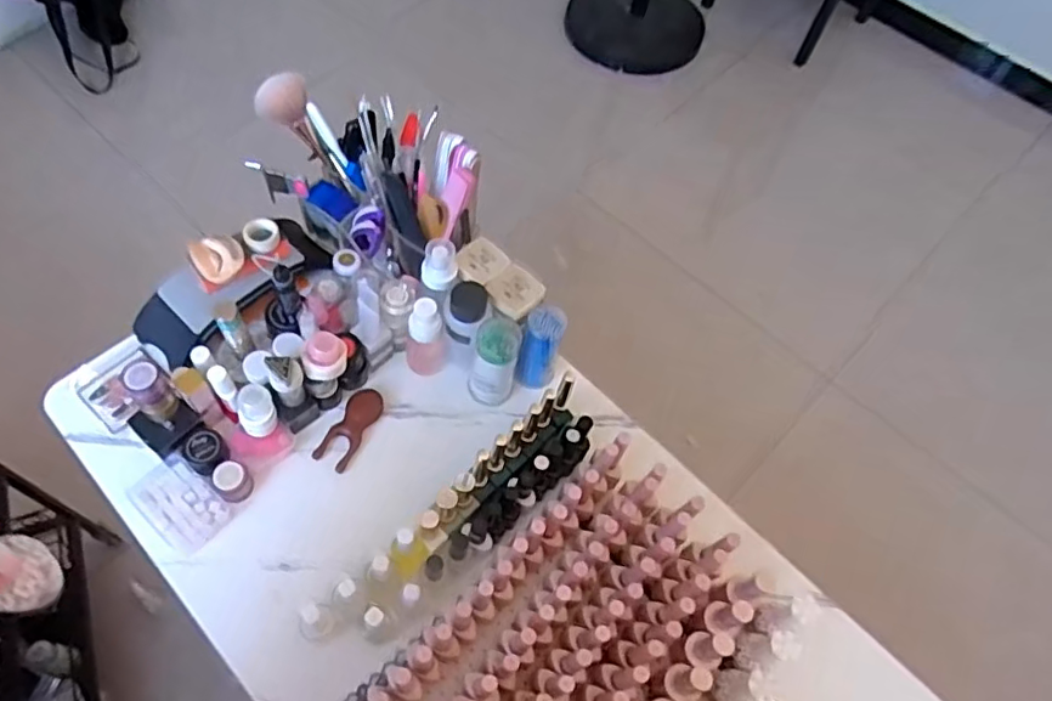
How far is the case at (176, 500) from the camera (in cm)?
67.2
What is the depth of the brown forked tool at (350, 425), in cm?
71.5
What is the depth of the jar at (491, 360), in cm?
70.5
